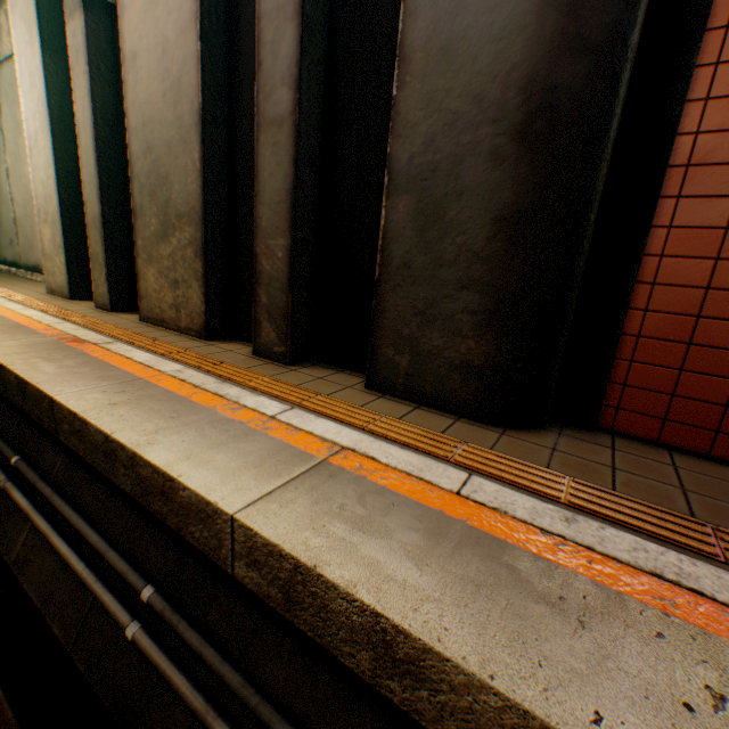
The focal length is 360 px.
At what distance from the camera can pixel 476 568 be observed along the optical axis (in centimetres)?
143

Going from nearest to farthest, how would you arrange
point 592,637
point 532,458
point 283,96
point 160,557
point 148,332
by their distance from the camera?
point 592,637 → point 160,557 → point 532,458 → point 283,96 → point 148,332

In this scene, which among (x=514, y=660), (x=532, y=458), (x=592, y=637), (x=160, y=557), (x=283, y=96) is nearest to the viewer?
(x=514, y=660)

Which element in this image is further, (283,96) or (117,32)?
(117,32)

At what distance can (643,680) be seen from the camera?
3.53ft

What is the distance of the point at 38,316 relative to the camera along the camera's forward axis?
512 centimetres

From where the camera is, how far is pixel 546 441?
2609 millimetres

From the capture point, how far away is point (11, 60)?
8.23 m

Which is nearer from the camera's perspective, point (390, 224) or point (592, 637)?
point (592, 637)

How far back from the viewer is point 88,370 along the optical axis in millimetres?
3201

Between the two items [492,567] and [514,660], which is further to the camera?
[492,567]

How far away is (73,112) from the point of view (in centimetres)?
611

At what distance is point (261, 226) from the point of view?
12.3 feet

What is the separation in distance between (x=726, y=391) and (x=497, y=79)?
8.44 feet

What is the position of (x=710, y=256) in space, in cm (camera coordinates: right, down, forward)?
(226, -70, 238)

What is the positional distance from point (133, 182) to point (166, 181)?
0.80 m

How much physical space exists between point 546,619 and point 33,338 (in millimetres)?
5226

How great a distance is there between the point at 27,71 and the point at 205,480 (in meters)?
8.38

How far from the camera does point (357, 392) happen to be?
325 cm

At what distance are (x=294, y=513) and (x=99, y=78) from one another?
22.1ft

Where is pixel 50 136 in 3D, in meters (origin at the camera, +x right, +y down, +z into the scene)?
(-5.16, -3.75, 5.99)

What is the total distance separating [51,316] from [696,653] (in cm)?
703

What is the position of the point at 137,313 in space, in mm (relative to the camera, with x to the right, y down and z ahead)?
(-3724, -831, 5973)
